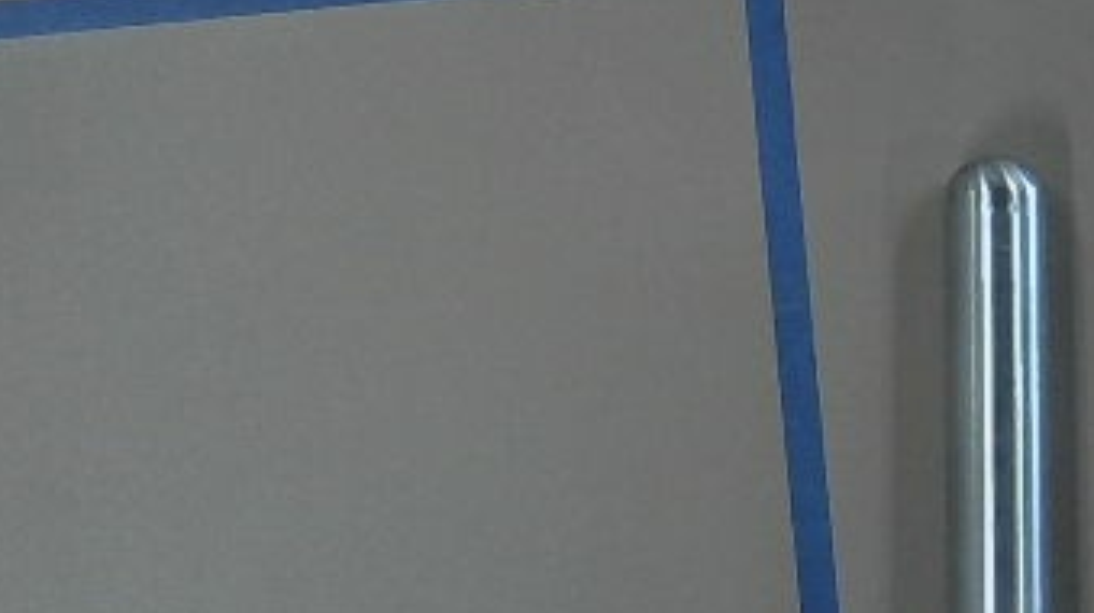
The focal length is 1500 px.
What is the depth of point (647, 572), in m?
0.39
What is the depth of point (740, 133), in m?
0.39
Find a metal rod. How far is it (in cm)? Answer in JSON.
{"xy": [995, 195], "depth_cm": 36.9}
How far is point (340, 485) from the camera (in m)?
0.39
